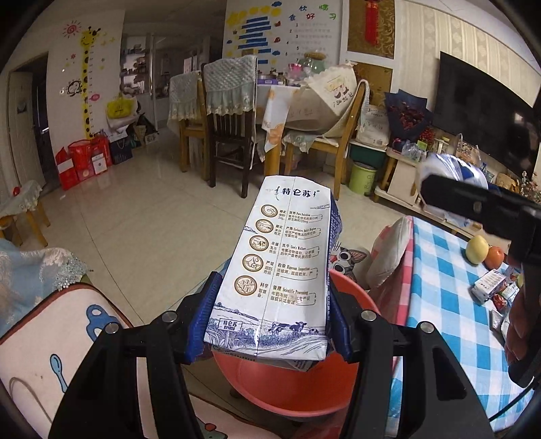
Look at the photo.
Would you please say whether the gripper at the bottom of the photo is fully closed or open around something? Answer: Open around a packet
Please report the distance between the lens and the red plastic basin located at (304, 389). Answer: 30 cm
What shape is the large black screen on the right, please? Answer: Rectangular
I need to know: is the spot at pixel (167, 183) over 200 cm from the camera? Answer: no
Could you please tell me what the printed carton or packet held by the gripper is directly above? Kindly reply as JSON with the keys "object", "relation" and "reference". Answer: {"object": "printed packet", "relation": "above", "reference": "red plastic basin"}
